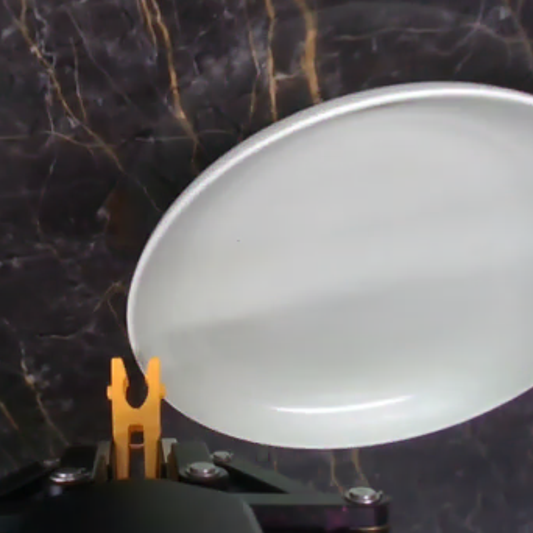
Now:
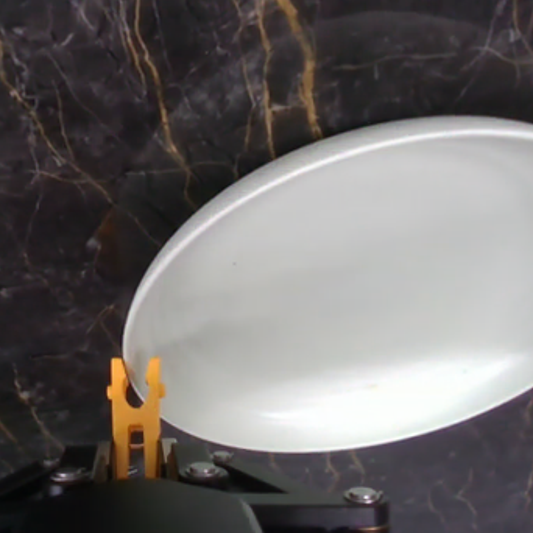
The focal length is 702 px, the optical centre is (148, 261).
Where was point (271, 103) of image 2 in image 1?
[275, 71]
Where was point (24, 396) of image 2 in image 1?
[30, 380]
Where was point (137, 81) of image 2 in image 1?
[149, 43]
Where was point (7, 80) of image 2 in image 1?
[28, 35]
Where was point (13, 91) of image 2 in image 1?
[33, 47]
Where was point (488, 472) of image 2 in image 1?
[496, 499]
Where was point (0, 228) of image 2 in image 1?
[15, 191]
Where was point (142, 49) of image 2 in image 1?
[155, 9]
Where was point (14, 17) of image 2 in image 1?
out of view
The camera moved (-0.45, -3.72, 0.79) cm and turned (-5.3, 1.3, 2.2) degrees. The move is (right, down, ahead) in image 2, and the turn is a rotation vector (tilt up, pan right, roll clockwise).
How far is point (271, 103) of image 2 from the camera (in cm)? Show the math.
In image 1: (275, 71)
Lens distortion: small
Without the rotation = (275, 71) rotated by (5.3, -1.3, -2.2) degrees = (253, -4)
Parallax in y = -4 - 103 = -107 px
Pixels from centre = -4 - 261 = -265 px
Depth = (focal length * move down - pixels from centre * move ahead) / parallax = (702 * (-3.72) - (-265) * 0.79) / (-107) = (-2611.44 - (-209.35)) / (-107) = -2402.09 / (-107) = 22.4 cm
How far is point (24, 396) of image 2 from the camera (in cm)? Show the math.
In image 1: (30, 380)
Lens distortion: small
Without the rotation = (30, 380) rotated by (5.3, -1.3, -2.2) degrees = (18, 319)
Parallax in y = 319 - 396 = -77 px
Pixels from centre = 319 - 261 = 58 px
Depth = (focal length * move down - pixels from centre * move ahead) / parallax = (702 * (-3.72) - 58 * 0.79) / (-77) = (-2611.44 - 45.82) / (-77) = -2657.26 / (-77) = 34.5 cm
